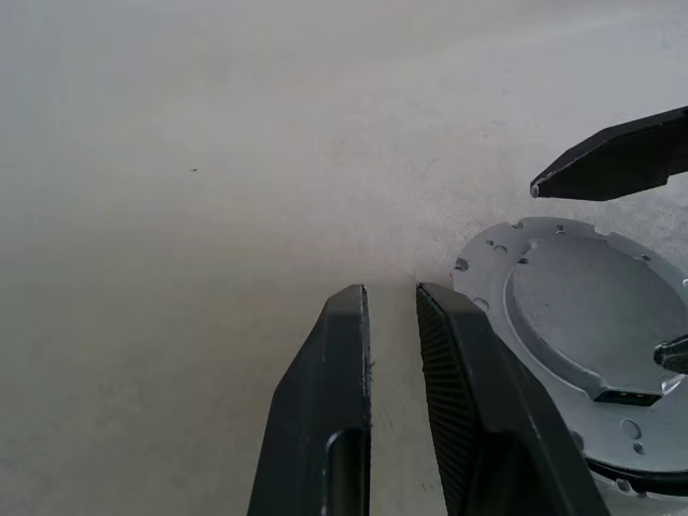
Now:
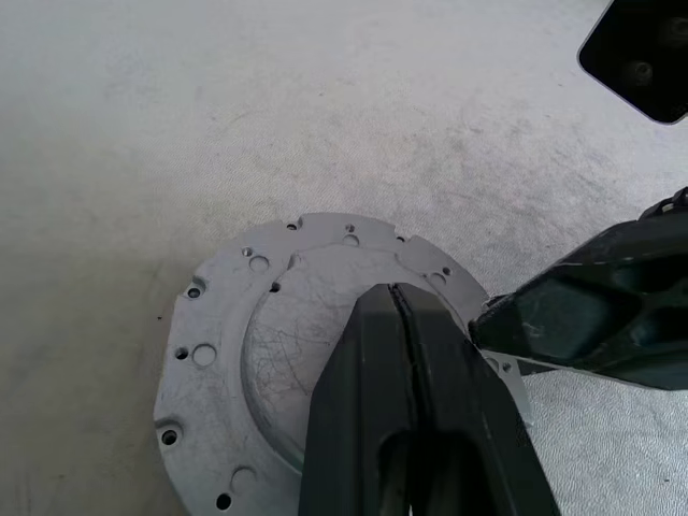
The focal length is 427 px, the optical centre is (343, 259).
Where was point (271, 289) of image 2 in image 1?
moved
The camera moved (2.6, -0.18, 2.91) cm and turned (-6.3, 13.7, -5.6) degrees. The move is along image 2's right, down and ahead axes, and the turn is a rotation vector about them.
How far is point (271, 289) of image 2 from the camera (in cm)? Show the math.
In image 1: it moved, so can't triangulate
Depth ~ 10.3 cm
